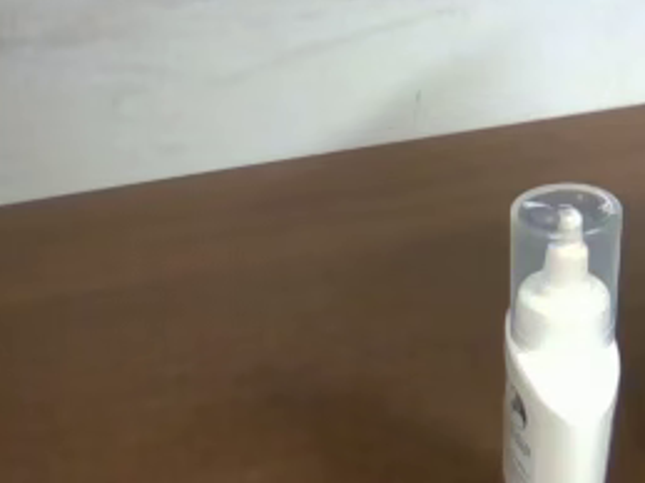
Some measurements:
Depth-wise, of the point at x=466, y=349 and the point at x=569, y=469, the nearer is the point at x=569, y=469.
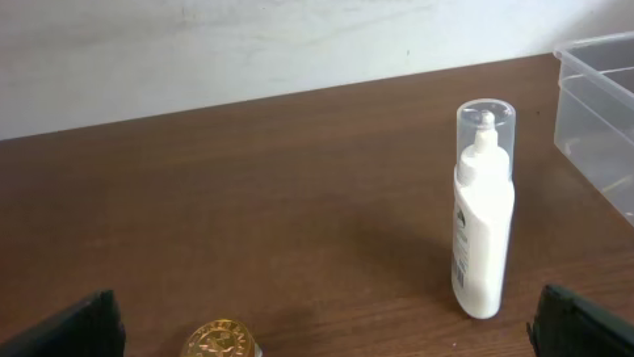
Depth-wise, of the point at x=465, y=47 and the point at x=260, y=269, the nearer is the point at x=260, y=269.
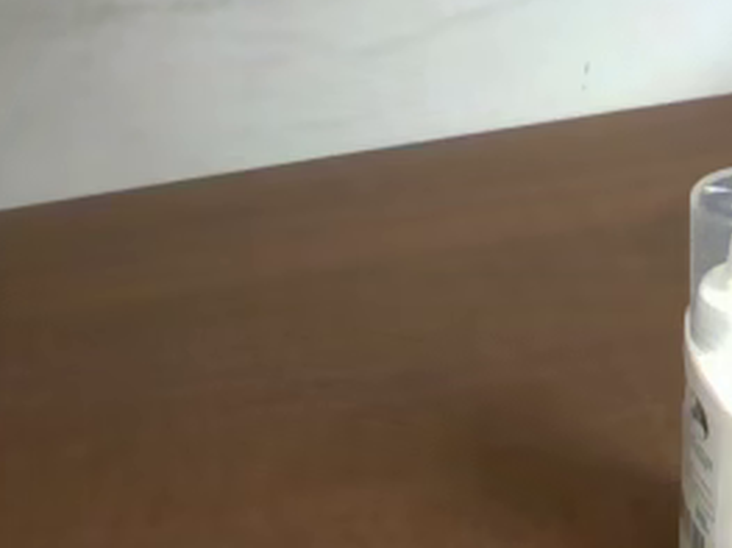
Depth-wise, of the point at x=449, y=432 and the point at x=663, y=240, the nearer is the point at x=449, y=432.
